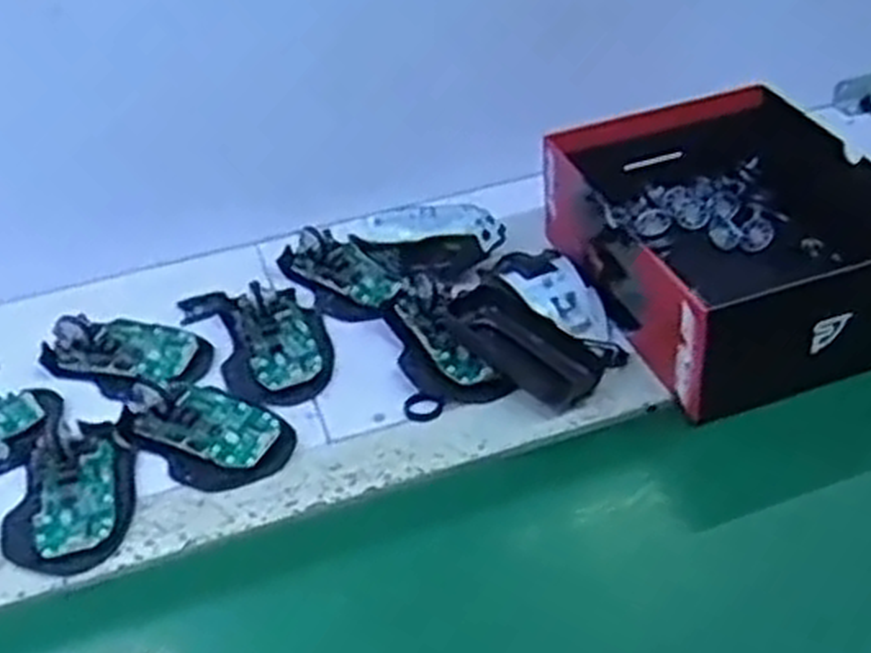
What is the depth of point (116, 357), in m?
0.703
